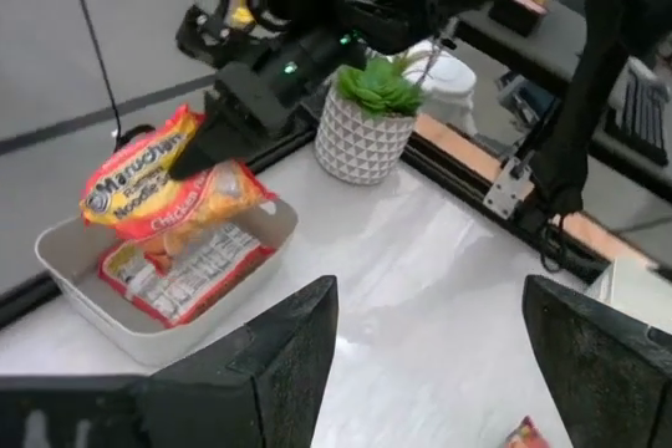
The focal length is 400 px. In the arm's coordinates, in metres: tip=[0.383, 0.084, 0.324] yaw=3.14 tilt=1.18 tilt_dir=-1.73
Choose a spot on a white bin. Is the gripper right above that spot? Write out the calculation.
White bin: pixel (72, 244)
Spot straight below the gripper: below the picture
Error right in the picture ≈ -0.223 m
Error up in the picture ≈ 0.180 m
Picture right, in the arm's axes = (cos(yaw), sin(yaw)) = (cos(3.14), sin(3.14)) = (-1.000, 0.002)
Picture up, in the arm's axes = (-sin(yaw), cos(yaw)) = (-0.002, -1.000)
Move = error right * picture right + error up * picture up = -0.223 * (-1.000, 0.002) + 0.180 * (-0.002, -1.000) = (0.223, -0.180) m
New position = tip + move = (0.383, 0.084) + (0.223, -0.180) = (0.606, -0.096) m
Length of the move = sqrt(0.223^2 + (-0.180)^2) = 0.287 m
Lined up (within 0.02 m)? 0.287 >= 0.02, so no
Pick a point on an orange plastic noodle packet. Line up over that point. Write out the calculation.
Orange plastic noodle packet: pixel (161, 210)
Spot straight below the gripper: below the picture
Error right in the picture ≈ -0.146 m
Error up in the picture ≈ 0.179 m
Picture right, in the arm's axes = (cos(yaw), sin(yaw)) = (cos(3.14), sin(3.14)) = (-1.000, 0.002)
Picture up, in the arm's axes = (-sin(yaw), cos(yaw)) = (-0.002, -1.000)
Move = error right * picture right + error up * picture up = -0.146 * (-1.000, 0.002) + 0.179 * (-0.002, -1.000) = (0.146, -0.179) m
New position = tip + move = (0.383, 0.084) + (0.146, -0.179) = (0.529, -0.095) m
Length of the move = sqrt(0.146^2 + (-0.179)^2) = 0.231 m
Lined up before moving (within 0.02 m)? 0.231 >= 0.02, so no
